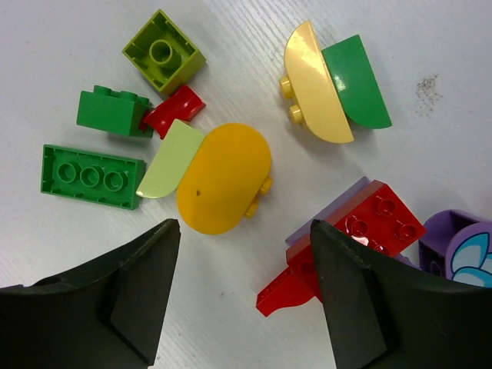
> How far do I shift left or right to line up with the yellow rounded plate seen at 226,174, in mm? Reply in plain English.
Seen from the wrist camera, the yellow rounded plate seen at 226,174 is offset from the fingertips by 9 millimeters to the left.
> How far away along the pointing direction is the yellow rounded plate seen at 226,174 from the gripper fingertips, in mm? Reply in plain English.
The approach-axis offset between the TCP and the yellow rounded plate seen at 226,174 is 25 millimeters.
